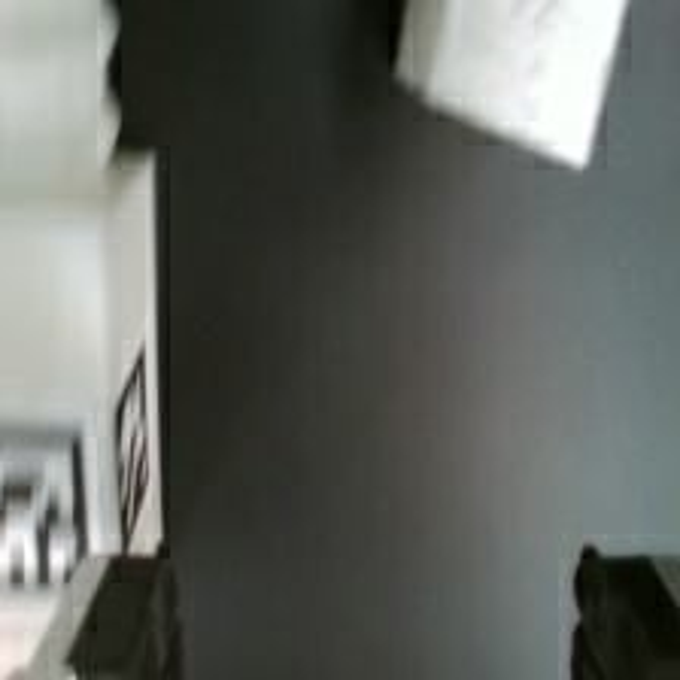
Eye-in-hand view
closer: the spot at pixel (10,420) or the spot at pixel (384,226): The spot at pixel (10,420).
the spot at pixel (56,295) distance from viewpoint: 0.083 meters.
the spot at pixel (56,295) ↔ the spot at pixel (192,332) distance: 0.036 meters.
